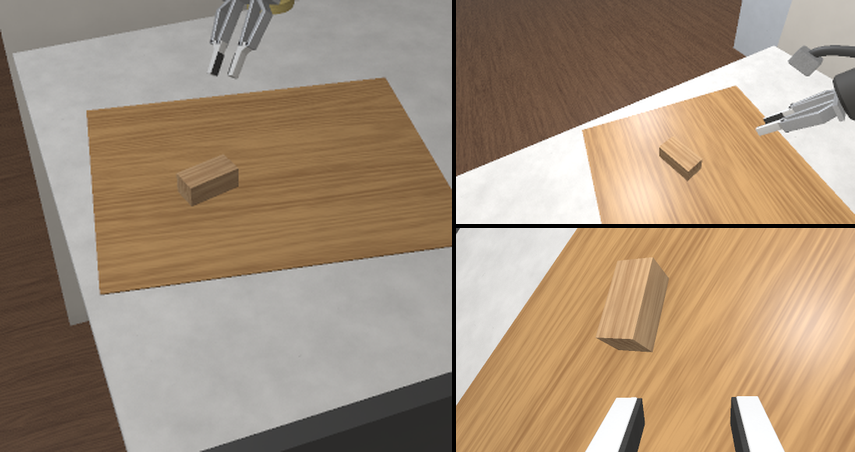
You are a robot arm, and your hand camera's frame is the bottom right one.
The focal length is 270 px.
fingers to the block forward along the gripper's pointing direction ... 13.1 cm
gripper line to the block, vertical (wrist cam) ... up: 1.0 cm
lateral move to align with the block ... left: 4.8 cm
